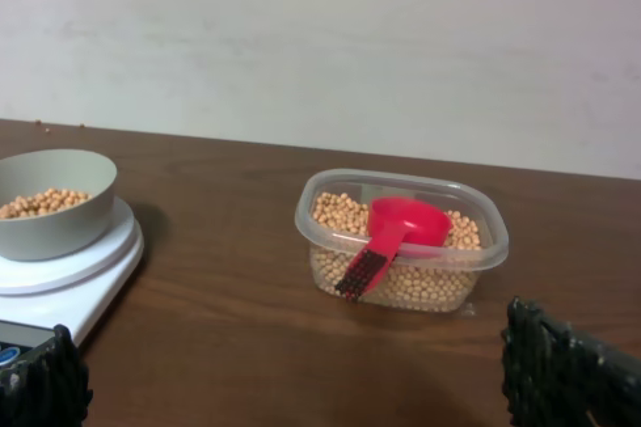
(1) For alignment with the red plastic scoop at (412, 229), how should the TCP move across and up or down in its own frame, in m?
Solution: right by 0.101 meters; down by 0.081 meters
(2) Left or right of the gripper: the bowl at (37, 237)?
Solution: left
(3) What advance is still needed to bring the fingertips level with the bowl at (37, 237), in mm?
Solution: 193 millimeters
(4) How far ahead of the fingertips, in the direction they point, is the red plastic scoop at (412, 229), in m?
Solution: 0.221 meters
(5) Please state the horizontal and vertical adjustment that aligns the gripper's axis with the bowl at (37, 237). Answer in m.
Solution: left by 0.174 meters; down by 0.074 meters
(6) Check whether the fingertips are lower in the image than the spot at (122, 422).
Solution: no
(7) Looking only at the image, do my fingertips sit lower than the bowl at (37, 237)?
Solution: yes
